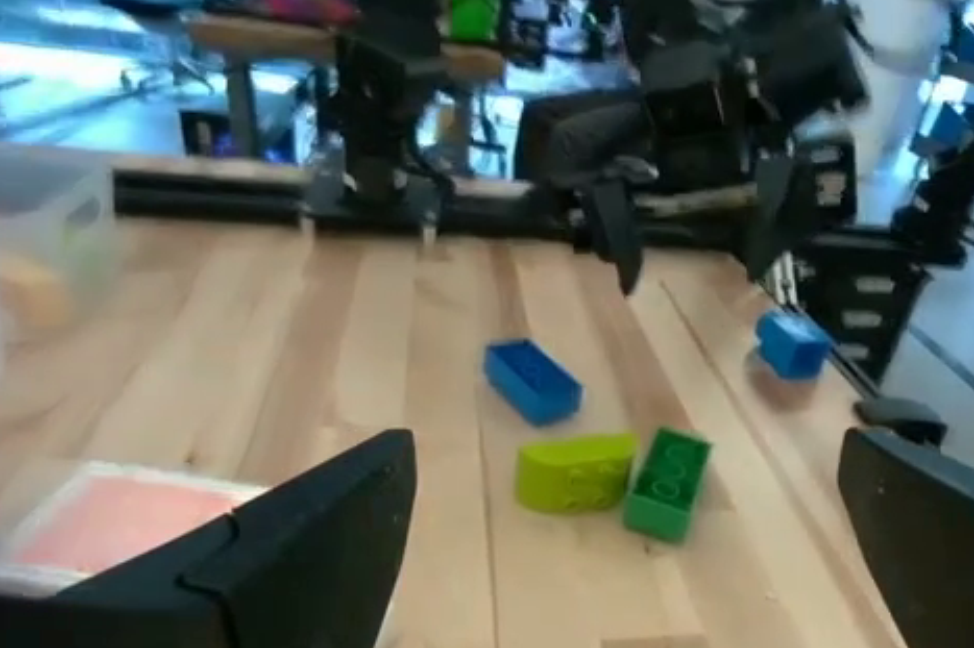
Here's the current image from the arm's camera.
Query: Would the long green plastic brick @ (664,494) be right of centre in a horizontally flipped copy of this image?
Result: no
Query: If I pad the canvas so the long green plastic brick @ (664,494) ends up centred, which side needs the extra padding, right or left?
Result: right
